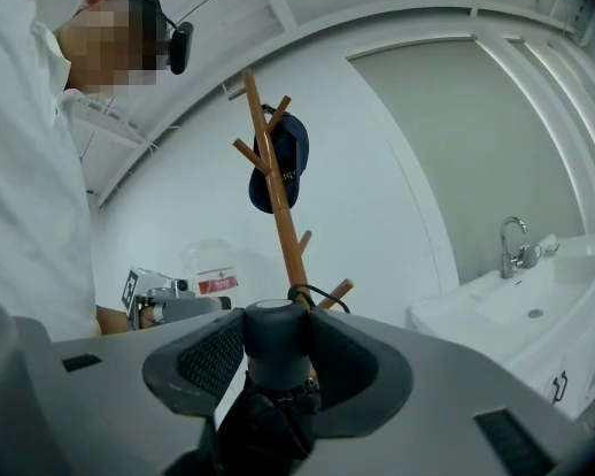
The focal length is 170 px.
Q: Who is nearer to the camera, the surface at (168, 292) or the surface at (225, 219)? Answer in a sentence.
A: In this photo, of the surface at (168, 292) and the surface at (225, 219), the one closer to the camera is the surface at (168, 292).
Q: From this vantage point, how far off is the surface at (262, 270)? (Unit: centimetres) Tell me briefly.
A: The depth at the surface at (262, 270) is 93.7 cm.
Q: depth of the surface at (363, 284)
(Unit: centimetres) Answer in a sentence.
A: The range from the camera to the surface at (363, 284) is 78.5 cm.
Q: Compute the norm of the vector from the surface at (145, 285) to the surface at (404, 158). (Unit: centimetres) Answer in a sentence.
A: The Euclidean distance from the surface at (145, 285) to the surface at (404, 158) measures 104.2 cm.
